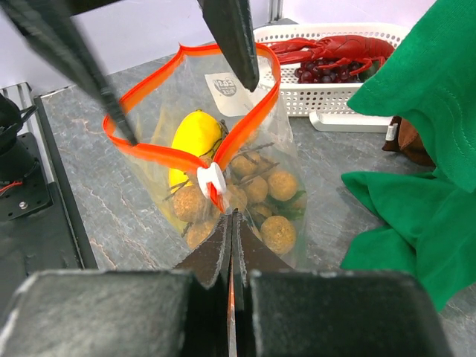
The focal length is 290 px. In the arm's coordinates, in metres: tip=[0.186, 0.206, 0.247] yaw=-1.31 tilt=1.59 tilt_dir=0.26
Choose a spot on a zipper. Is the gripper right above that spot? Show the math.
Zipper: pixel (160, 154)
Spot straight below the gripper: (232, 219)
Offset right in the picture ≈ -0.040 m
Offset up in the picture ≈ 0.036 m
Picture right, in the arm's axes = (cos(yaw), sin(yaw)) = (cos(-1.31), sin(-1.31)) = (0.258, -0.966)
Picture up, in the arm's axes = (-sin(yaw), cos(yaw)) = (0.966, 0.258)
Move = offset right × picture right + offset up × picture up = -0.040 × (0.258, -0.966) + 0.036 × (0.966, 0.258) = (0.024, 0.048) m
New position = tip + move = (0.186, 0.206) + (0.024, 0.048) = (0.210, 0.254) m
Length of the move = √(0.024² + 0.048²) = 0.054 m
Lined up (within 0.02 m)? 0.054 ≥ 0.02, so no
